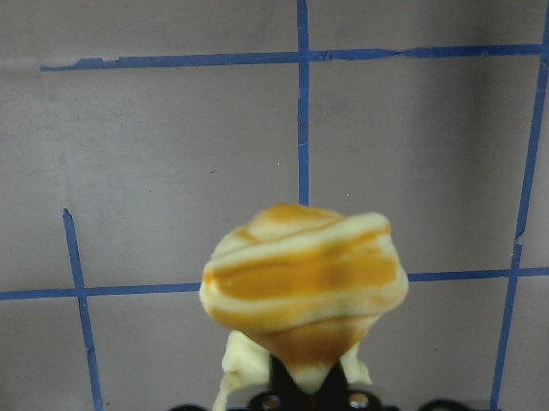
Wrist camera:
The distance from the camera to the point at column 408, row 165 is 18.2 inches.
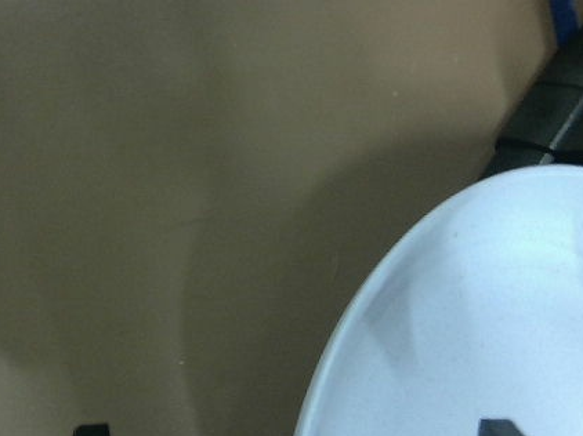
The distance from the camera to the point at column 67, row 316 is 6.9 inches.
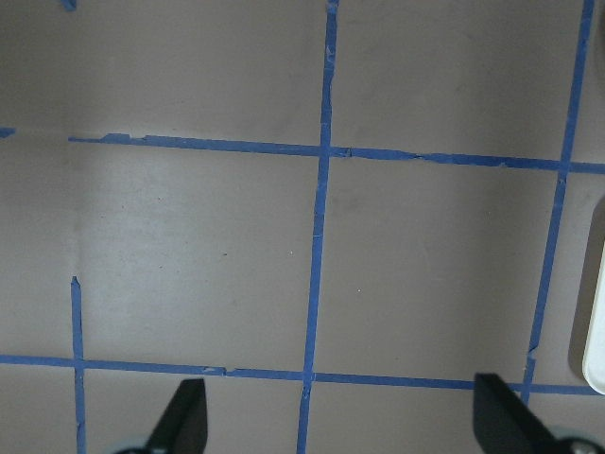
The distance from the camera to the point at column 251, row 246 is 17.6 inches.
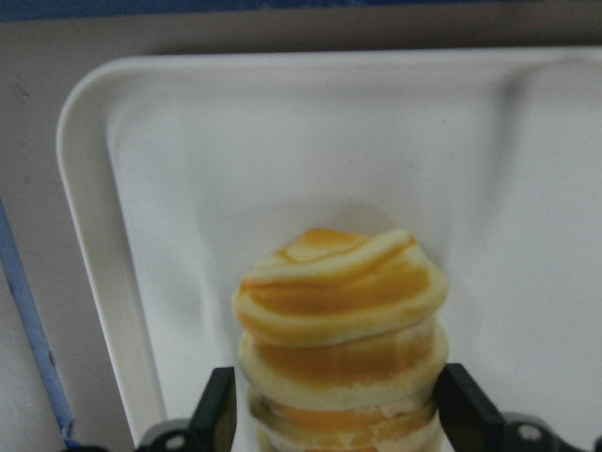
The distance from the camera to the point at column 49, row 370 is 8.1 inches.
